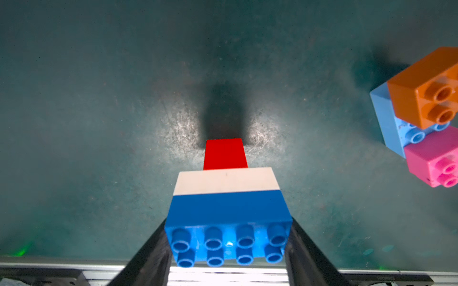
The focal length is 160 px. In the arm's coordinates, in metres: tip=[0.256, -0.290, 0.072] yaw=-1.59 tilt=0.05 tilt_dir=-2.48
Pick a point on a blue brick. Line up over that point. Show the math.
Blue brick: at (247, 216)
Where the gripper would land: (227, 230)
Offset right in the picture ~ 0.010 m
Offset up in the picture ~ 0.022 m
Picture right, in the arm's axes = (cos(yaw), sin(yaw)) = (cos(-1.59), sin(-1.59)) = (-0.019, -1.000)
Picture up, in the arm's axes = (-sin(yaw), cos(yaw)) = (1.000, -0.019)
Move = offset right * picture right + offset up * picture up = 0.010 * (-0.019, -1.000) + 0.022 * (1.000, -0.019) = (0.022, -0.010) m
New position = tip + move = (0.256, -0.290) + (0.022, -0.010) = (0.278, -0.300) m
Length of the move = sqrt(0.022**2 + (-0.010)**2) = 0.024 m
Lined up before the move (within 0.02 m)? 0.024 >= 0.02, so no
